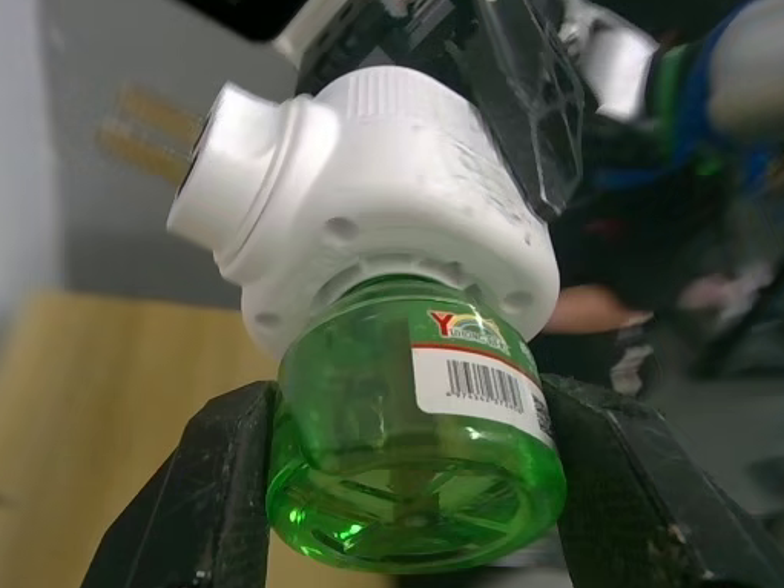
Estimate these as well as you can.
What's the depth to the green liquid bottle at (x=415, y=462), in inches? Close to 2.9 inches.
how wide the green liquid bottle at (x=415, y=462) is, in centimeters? About 3.7 centimeters.
